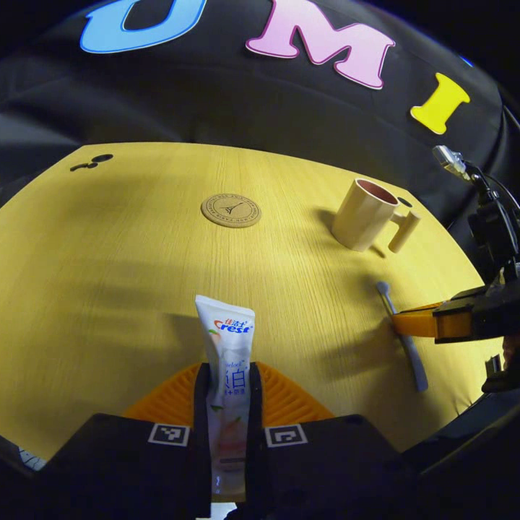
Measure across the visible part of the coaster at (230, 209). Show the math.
Real size ≈ 9.4 cm
Opposite edges: (201, 210), (261, 210)
Apparent size = 261 − 201 = 60 px
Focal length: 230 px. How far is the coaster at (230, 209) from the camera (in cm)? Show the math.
Depth = focal length × real size ÷ apparent size = 230 × 9.4 ÷ 60 = 36.0 cm
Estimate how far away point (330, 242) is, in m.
0.335
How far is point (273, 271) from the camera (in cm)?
26.9
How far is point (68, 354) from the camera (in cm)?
15.5
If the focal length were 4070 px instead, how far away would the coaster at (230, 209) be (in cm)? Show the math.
Depth = focal length × real size ÷ apparent size = 4070 × 9.4 ÷ 60 = 637.6 cm
